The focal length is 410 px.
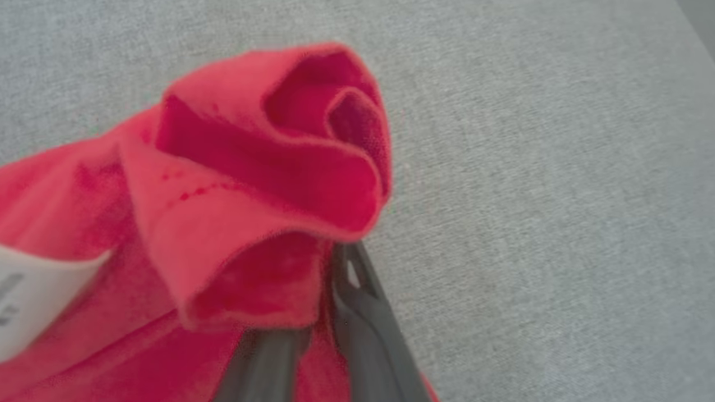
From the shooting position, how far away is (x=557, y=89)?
0.18 m

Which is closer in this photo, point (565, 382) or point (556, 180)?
point (565, 382)

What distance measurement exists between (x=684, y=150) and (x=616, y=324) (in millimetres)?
90

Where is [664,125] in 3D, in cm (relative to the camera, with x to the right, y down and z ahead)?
(13.9, -3.4, 18.7)

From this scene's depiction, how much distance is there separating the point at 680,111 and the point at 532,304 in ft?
0.40

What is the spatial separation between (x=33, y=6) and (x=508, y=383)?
240 millimetres

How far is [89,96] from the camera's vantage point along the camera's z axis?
0.489 feet

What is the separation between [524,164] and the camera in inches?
6.58

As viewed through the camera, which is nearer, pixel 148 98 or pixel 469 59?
pixel 148 98

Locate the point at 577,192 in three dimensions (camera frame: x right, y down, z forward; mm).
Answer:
(90, -3, 168)

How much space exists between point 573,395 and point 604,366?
1.7cm

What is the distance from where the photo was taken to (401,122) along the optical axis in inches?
6.44

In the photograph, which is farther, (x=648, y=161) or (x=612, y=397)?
(x=648, y=161)

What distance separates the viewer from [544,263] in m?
0.16

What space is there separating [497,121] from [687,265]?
9.9cm

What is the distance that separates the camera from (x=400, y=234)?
0.15m

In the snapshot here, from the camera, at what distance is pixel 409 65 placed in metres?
0.17

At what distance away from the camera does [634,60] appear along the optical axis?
196mm

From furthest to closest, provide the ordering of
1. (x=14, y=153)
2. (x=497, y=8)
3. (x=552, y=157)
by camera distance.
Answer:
(x=497, y=8), (x=552, y=157), (x=14, y=153)

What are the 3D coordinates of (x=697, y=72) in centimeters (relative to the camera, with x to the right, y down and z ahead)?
(16.6, -6.3, 20.2)

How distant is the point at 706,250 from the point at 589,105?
7.8 cm

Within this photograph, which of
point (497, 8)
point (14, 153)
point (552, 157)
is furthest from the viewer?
point (497, 8)

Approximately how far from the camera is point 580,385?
146 mm
